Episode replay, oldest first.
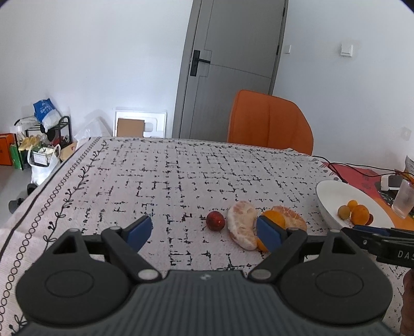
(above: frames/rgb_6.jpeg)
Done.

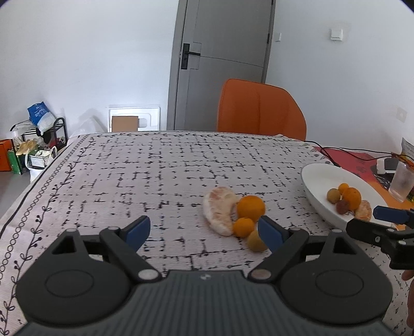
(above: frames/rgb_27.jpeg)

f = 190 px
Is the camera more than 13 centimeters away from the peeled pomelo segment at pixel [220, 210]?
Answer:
yes
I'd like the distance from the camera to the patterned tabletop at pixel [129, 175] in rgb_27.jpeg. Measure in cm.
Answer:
30.1 centimeters
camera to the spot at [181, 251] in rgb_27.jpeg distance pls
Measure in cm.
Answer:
19.7 centimeters
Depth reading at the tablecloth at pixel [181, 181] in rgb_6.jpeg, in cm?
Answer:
32.9 centimeters
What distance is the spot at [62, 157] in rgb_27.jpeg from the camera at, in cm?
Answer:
32.7 centimeters
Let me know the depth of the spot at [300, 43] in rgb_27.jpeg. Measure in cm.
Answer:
107.4 centimeters
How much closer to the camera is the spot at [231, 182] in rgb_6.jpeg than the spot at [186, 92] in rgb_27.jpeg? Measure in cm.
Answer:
122.8 centimeters
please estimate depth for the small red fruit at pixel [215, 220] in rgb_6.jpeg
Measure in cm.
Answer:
23.5 centimeters
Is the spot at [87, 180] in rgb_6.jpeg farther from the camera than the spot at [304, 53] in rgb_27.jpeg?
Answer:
no
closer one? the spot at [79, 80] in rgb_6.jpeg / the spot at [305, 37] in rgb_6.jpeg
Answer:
the spot at [305, 37] in rgb_6.jpeg
